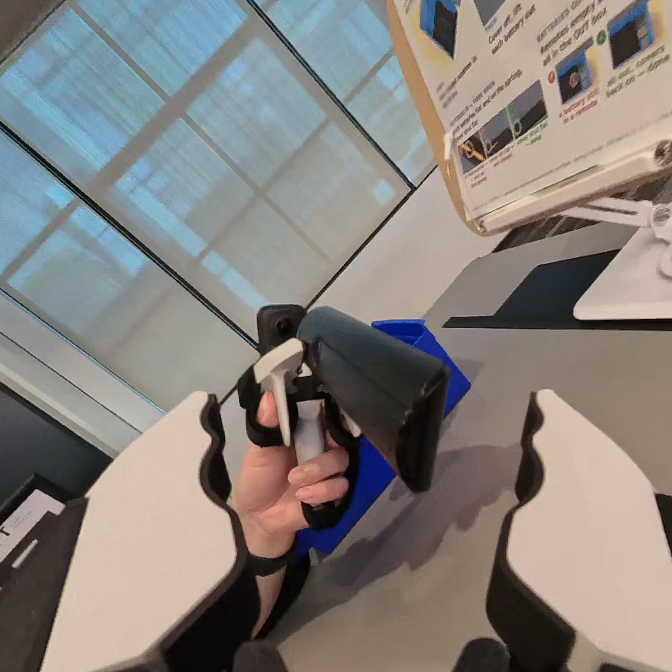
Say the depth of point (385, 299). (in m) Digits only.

3.170

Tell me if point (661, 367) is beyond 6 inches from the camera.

yes

